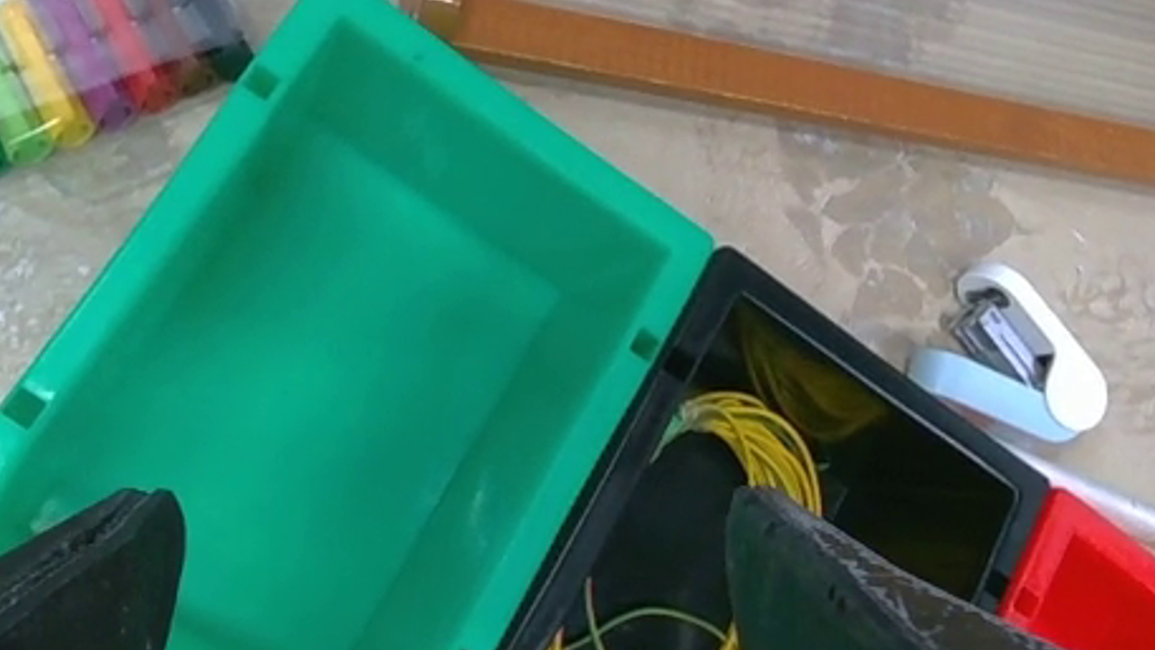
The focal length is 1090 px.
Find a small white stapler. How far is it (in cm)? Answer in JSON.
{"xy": [1029, 383], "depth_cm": 37.5}
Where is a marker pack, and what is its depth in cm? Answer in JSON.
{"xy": [31, 16], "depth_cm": 30.0}
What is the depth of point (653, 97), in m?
0.368
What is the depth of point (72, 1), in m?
0.303
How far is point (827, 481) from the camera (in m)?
0.354
